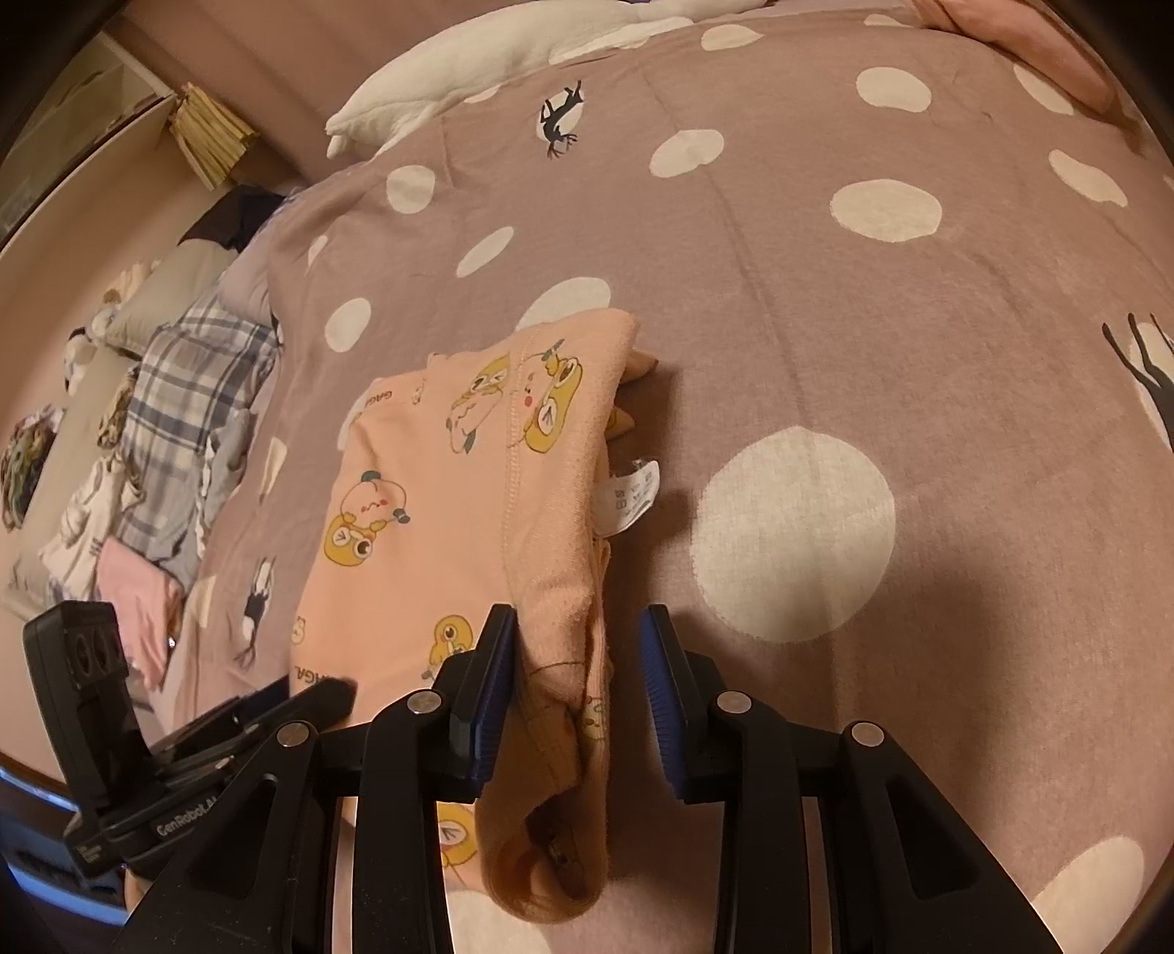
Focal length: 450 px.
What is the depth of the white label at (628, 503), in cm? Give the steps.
True size: about 1.4 cm
Edges: (617, 477), (636, 520)
Size in pixels = sqrt((636 - 617)^2 + (520 - 477)^2) = 47 px
Depth = focal length * true size / size in pixels = 450 * 1.4 / 47 = 13.4 cm
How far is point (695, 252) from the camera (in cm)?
22.1
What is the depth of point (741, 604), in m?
0.125
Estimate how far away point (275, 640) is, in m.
0.269
